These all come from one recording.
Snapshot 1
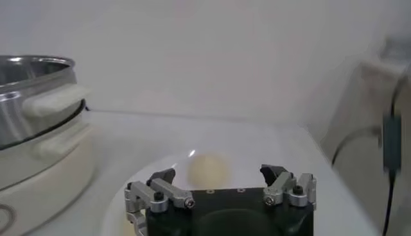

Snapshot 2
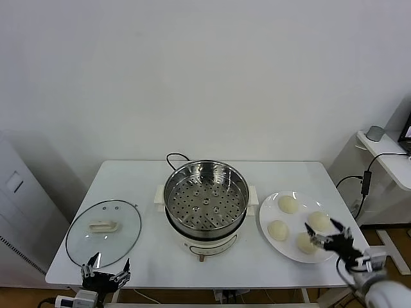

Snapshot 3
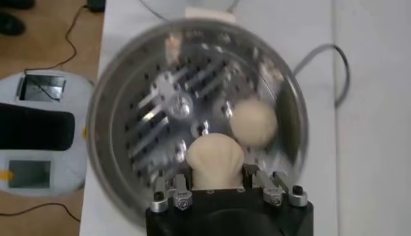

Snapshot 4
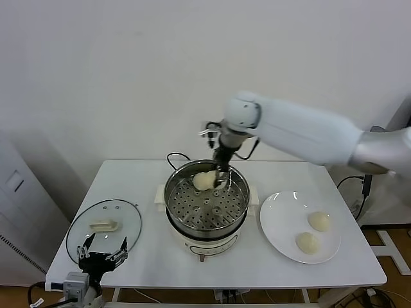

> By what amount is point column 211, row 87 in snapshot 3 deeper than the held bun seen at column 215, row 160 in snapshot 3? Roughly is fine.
12 cm
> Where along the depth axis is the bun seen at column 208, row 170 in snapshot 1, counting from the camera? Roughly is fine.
43 cm
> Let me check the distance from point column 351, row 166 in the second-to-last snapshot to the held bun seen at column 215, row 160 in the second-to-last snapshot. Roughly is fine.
48 cm
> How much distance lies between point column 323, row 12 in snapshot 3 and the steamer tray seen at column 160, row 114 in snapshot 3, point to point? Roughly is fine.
55 cm
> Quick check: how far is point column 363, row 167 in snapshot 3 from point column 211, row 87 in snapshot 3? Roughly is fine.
48 cm
